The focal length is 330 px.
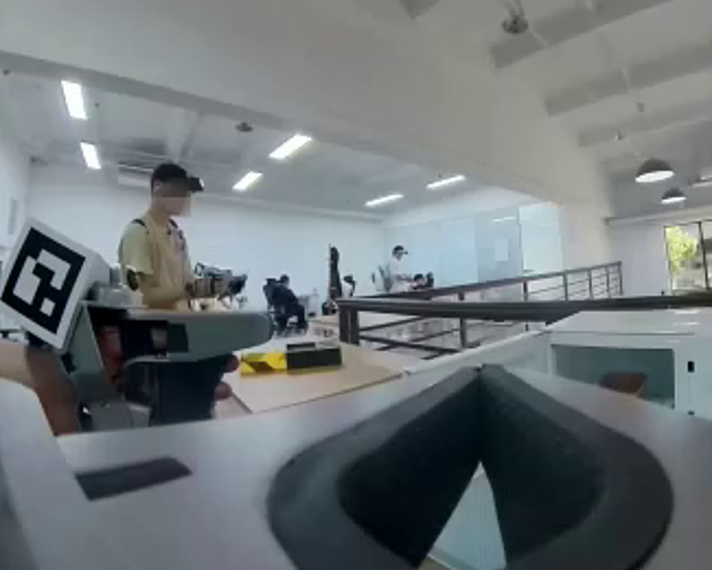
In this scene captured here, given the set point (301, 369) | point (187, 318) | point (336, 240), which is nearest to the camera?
point (187, 318)

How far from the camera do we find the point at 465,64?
3.021 m

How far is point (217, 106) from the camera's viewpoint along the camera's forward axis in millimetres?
1956

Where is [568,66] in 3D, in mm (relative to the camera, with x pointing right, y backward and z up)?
(2512, -2927, 2714)

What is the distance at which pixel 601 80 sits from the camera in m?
3.029

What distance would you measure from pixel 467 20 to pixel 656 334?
353.4cm

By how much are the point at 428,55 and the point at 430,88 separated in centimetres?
36.7

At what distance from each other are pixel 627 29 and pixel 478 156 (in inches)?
92.29

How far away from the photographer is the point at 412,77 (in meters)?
2.697

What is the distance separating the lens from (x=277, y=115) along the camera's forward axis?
2139mm

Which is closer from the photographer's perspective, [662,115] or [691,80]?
[691,80]

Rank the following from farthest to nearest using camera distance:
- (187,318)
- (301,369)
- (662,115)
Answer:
(662,115), (301,369), (187,318)

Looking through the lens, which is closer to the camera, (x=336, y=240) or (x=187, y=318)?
(x=187, y=318)

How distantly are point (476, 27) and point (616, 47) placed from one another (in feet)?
5.923

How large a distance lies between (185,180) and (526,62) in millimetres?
4020

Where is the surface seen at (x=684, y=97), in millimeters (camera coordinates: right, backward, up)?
(4506, -2585, 2532)

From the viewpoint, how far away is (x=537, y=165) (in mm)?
3893

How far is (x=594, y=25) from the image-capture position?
81.35 inches

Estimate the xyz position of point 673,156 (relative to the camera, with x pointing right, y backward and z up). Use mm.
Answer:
(5382, -3631, 2034)

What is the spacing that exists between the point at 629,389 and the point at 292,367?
54.82 inches

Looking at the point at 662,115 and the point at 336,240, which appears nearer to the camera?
the point at 662,115

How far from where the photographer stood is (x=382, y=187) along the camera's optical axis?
224.56 inches

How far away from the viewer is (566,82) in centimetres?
330.5
